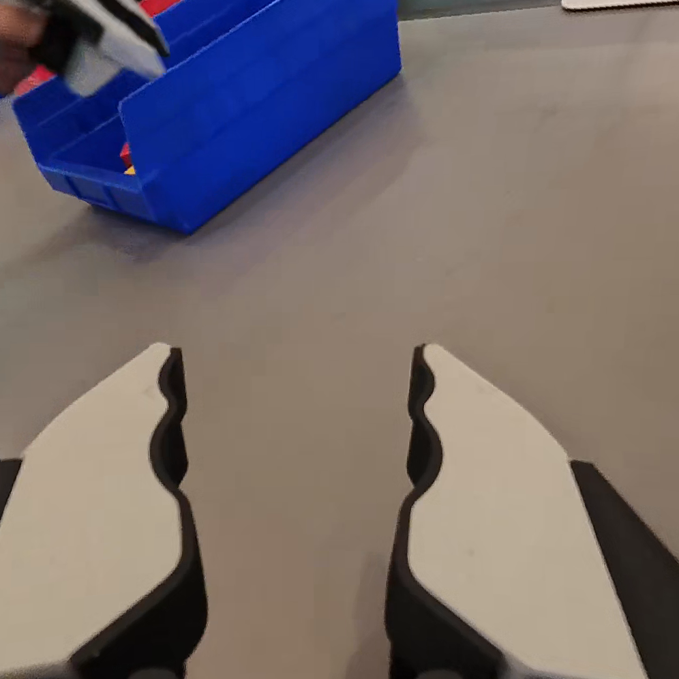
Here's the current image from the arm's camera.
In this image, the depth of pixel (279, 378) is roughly 0.275 m.
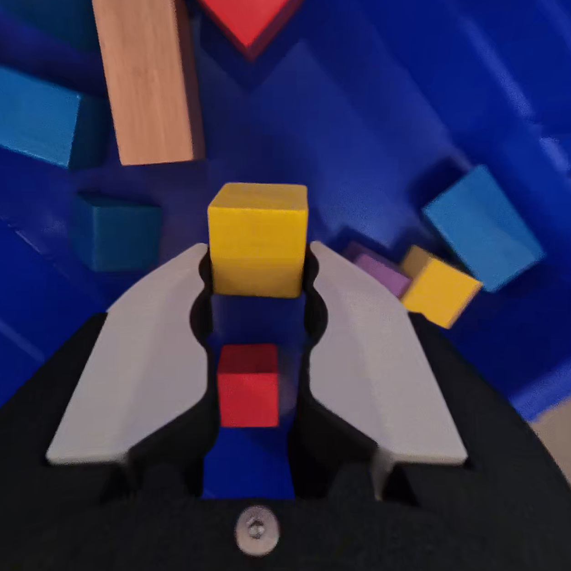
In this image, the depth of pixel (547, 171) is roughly 0.134 m.
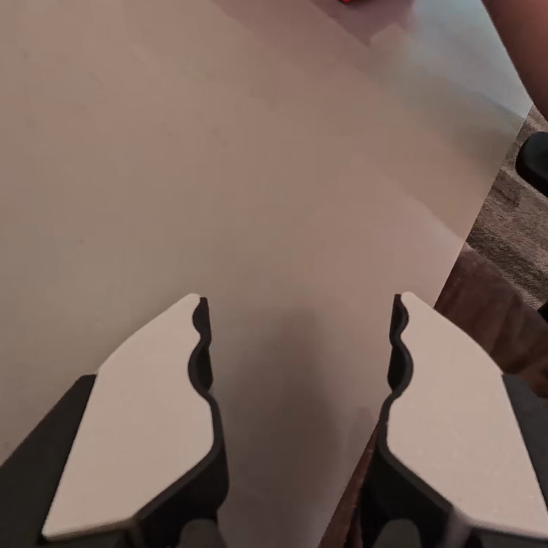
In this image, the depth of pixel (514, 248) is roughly 1.333 m.
